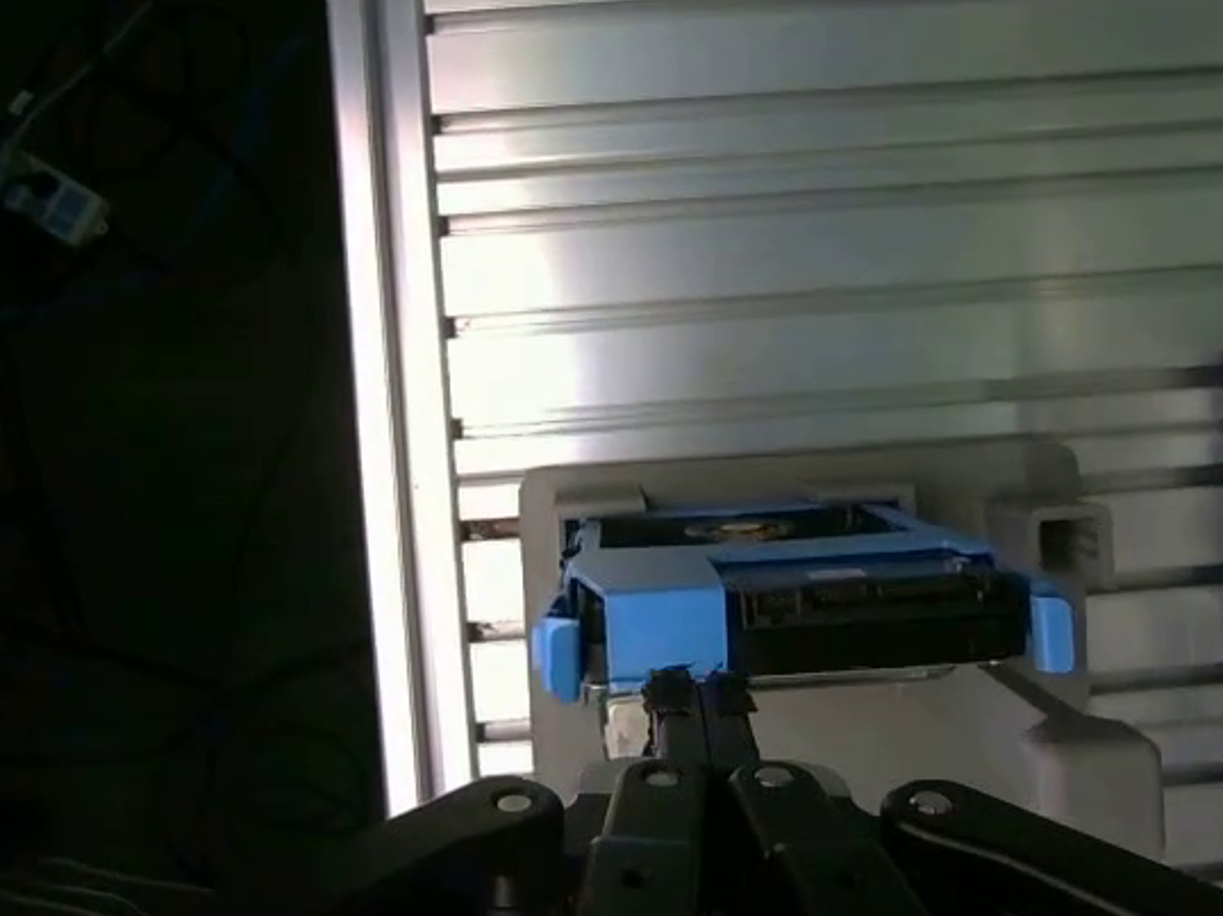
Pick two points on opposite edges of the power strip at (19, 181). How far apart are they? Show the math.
True span ~ 7.3 cm
Edge pixels: (4, 207), (35, 157)
Span in pixels = sqrt((35 - 4)**2 + (207 - 157)**2) = 59 px
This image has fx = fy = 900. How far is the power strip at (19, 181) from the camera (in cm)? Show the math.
Depth = focal length * true span / span in pixels = 900 * 7.3 / 59 = 111.4 cm
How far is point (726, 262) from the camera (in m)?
0.352
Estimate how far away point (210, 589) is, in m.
1.150
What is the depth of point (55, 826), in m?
1.148
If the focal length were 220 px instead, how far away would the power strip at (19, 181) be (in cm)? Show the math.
Depth = focal length * true span / span in pixels = 220 * 7.3 / 59 = 27.2 cm
